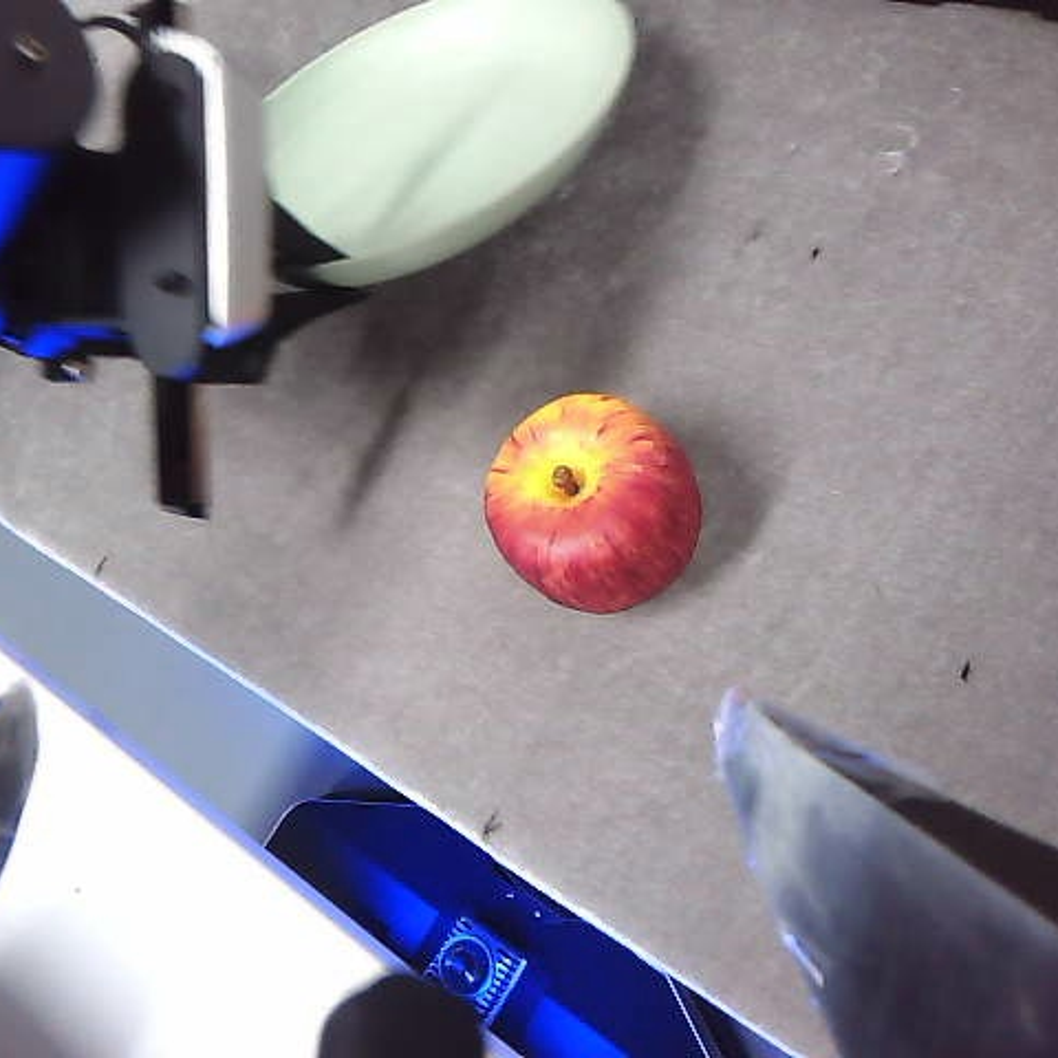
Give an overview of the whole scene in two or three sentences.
A red and yellow apple rests near the middle of a grey-brown surface marked with a few small dark specks. At the upper left, black robotic hardware is beside a smooth, pale green oval object, and a grey pointed gripper finger reaches in from the lower right. Along the lower left, past the edge of the surface, there is a bright white area and a vivid blue section.
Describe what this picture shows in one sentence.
A red and yellow apple sits on a grey-brown surface while a black mechanical gripper is next to a pale green, oval, dish-like object.
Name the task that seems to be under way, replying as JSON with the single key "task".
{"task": "handling an object on a tabletop with robot grippers"}
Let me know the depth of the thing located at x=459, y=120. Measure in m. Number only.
0.41
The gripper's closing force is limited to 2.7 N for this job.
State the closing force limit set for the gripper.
2.7 N
